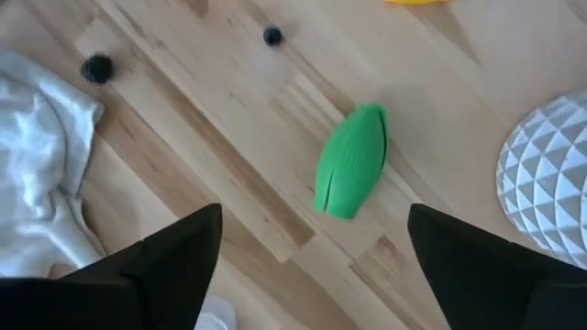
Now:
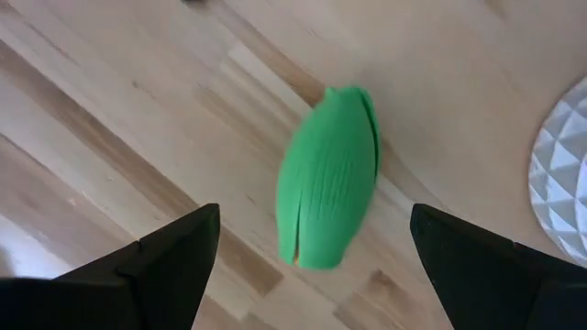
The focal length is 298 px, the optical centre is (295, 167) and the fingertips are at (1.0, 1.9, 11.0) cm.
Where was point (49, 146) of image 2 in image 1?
[171, 130]
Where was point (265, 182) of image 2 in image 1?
[308, 166]
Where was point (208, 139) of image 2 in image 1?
[274, 133]
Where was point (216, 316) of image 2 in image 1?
[265, 259]
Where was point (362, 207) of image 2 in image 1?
[371, 179]
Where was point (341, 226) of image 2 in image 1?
[357, 191]
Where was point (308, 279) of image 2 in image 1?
[332, 237]
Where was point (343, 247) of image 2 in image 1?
[358, 205]
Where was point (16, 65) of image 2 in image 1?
[160, 78]
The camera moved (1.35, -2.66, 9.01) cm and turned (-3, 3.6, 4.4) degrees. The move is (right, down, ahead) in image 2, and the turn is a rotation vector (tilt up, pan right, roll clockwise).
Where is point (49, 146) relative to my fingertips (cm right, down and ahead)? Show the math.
Match in image 1: (171, 130)
Lens distortion: small
With the camera's turn undone = (171, 130) rotated by (3, -3.6, -4.4) degrees = (144, 123)
Parallax in x = 144 − 49 = 95 px
Pixels from centre = 144 − 295 = -151 px
Depth = (focal length × move right − pixels from centre × move ahead) / parallax = (298 × 1.35 − (-151) × 9.01) / 95 = (402.3 − (-1360.51)) / 95 = 1762.81 / 95 = 18.6 cm
Right of the camera ≈ -15.6 cm
Down from the camera ≈ -1.3 cm
From the fingertips = (right, down, depth) − fingertips = (-15.6, -1.3, 18.6) − (1.0, 1.9, 11.0) = (-16.6, -3.2, 7.6) cm
Between the fingers? no
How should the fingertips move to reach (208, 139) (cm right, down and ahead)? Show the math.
Match in image 1: (274, 133)
Lens distortion: small
With the camera's turn undone = (274, 133) rotated by (3, -3.6, -4.4) degrees = (252, 119)
Parallax in x = 252 − 208 = 44 px
Pixels from centre = 252 − 295 = -43 px
Depth = (focal length × move right − pixels from centre × move ahead) / parallax = (298 × 1.35 − (-43) × 9.01) / 44 = (402.3 − (-387.43)) / 44 = 789.73 / 44 = 17.9 cm
Right of the camera = (x − centre x) × depth / focal length = (208 − 295) × 17.9 / 298 = -5.2 cm
Down from the camera = (y − centre y) × depth / focal length = (139 − 167) × 17.9 / 298 = -1.7 cm
From the fingertips = (right, down, depth) − fingertips = (-5.2, -1.7, 17.9) − (1.0, 1.9, 11.0) = (-6.2, -3.6, 6.9) cm
Between the fingers? no
